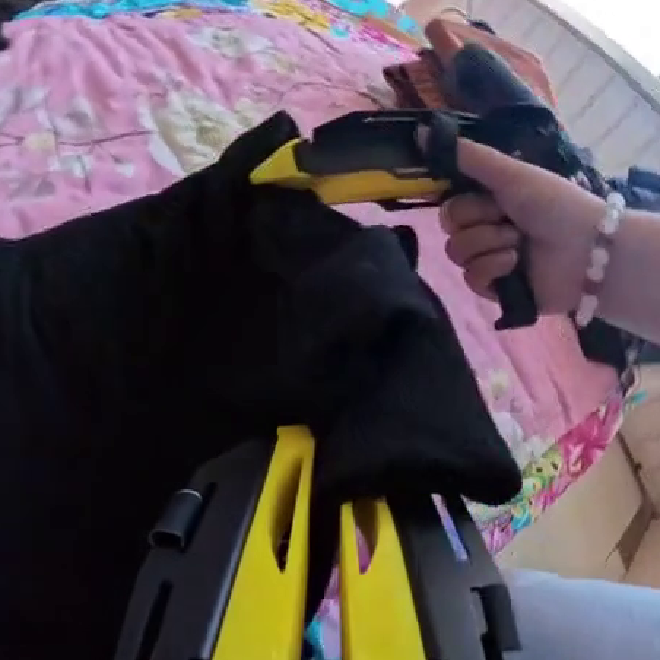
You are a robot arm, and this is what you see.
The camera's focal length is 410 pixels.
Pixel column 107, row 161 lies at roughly 0.39 m from the camera.
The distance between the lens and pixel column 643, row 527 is 1.41 m.
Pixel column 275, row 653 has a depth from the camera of 0.05 m.
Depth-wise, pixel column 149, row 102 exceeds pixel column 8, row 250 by 0.20 m.
